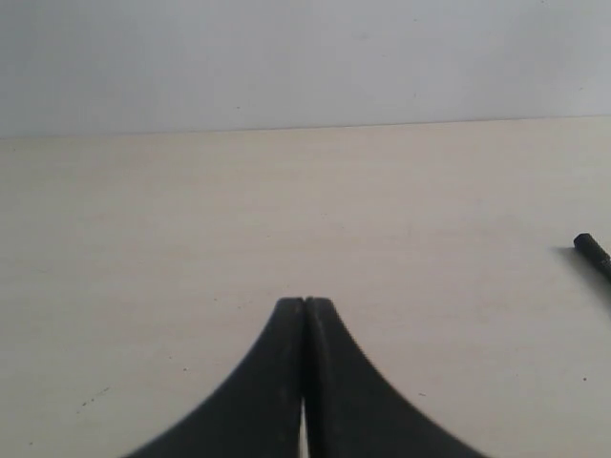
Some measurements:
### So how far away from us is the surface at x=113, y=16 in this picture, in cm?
Around 56.3 centimetres.

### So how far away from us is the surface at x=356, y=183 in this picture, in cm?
Around 53.3 centimetres.

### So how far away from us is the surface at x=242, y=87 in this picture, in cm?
Around 62.6 centimetres.

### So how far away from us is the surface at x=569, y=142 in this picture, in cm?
Around 60.3 centimetres.

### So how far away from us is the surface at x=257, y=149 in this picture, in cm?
Around 61.5 centimetres.

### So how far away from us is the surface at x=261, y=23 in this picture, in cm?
Around 57.8 centimetres.

